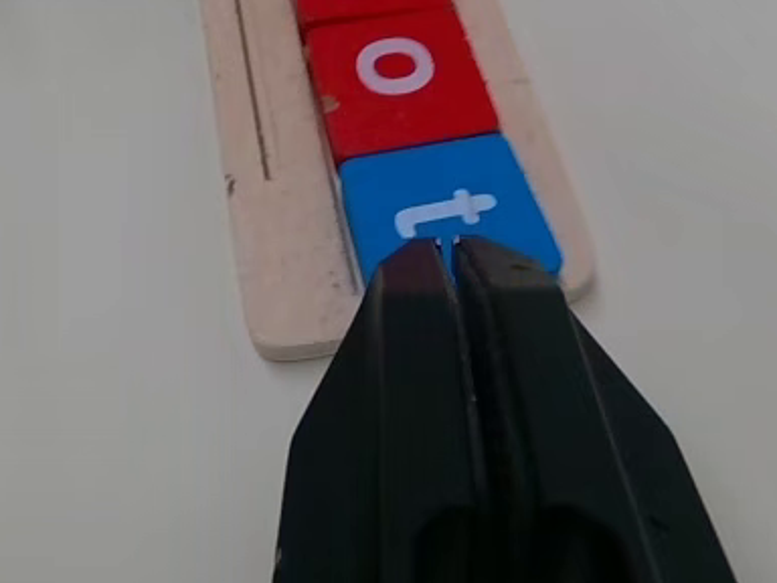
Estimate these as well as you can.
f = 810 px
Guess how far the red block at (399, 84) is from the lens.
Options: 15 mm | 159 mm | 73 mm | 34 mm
159 mm

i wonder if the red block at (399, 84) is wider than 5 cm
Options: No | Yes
No

